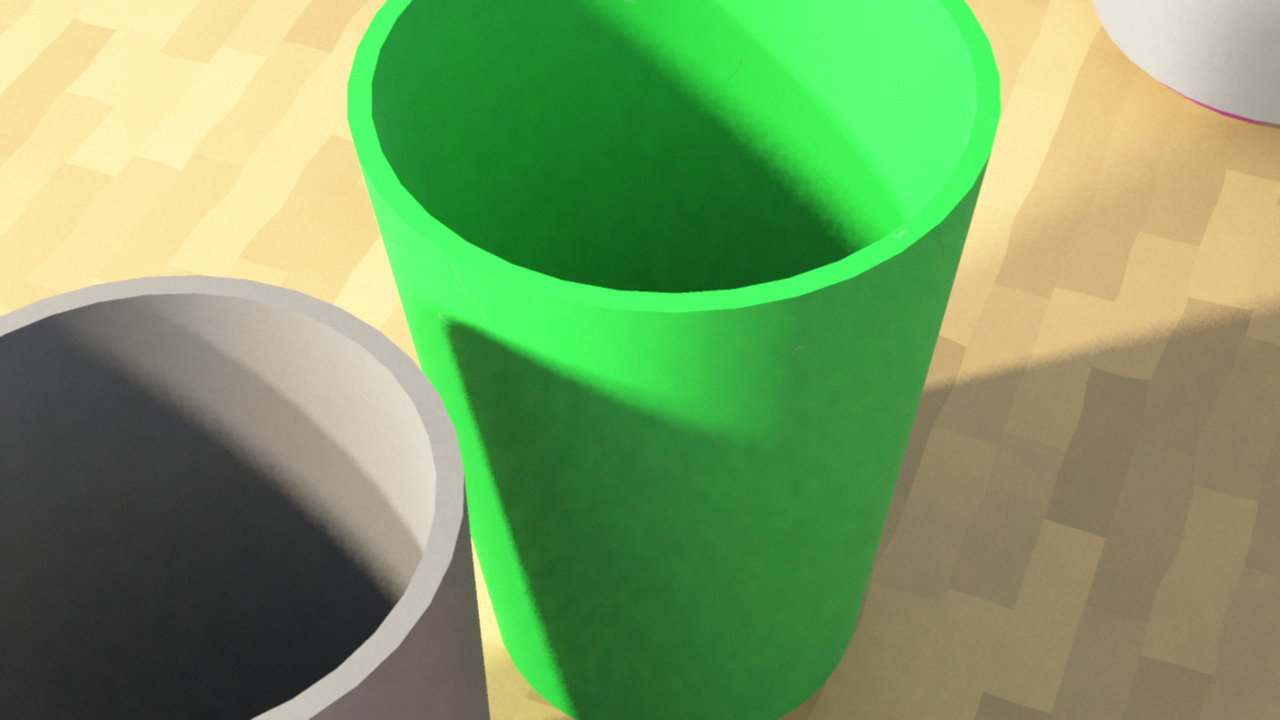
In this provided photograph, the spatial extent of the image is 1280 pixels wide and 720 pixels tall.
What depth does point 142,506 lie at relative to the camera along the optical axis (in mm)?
295

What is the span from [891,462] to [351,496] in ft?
0.246

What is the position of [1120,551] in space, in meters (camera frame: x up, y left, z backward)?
(-0.030, -0.076, -0.372)

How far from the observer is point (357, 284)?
416 millimetres

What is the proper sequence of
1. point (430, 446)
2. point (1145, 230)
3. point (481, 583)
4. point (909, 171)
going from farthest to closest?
1. point (1145, 230)
2. point (481, 583)
3. point (909, 171)
4. point (430, 446)

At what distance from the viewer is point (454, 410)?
0.996 feet

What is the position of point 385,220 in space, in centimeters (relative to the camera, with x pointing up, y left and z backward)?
(1.7, 3.1, -28.3)

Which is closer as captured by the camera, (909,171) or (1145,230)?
(909,171)

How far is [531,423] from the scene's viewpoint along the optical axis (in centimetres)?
28.9

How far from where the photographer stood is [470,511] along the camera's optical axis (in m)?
0.327

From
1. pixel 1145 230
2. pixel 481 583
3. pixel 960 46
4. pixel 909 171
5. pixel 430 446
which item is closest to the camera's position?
pixel 430 446

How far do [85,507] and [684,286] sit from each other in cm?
10.7

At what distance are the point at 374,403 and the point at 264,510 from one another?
3.6 cm

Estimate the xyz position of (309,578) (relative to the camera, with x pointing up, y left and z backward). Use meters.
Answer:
(-0.029, 0.043, -0.306)

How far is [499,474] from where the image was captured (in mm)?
306

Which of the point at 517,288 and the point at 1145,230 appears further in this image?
the point at 1145,230

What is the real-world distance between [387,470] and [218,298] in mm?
28

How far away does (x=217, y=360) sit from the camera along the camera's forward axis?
10.93 inches

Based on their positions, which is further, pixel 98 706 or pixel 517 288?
pixel 98 706

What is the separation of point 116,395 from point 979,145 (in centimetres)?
10.8

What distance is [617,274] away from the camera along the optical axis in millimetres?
357

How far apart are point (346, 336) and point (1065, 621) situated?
14.6 cm

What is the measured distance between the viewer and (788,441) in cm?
28.9
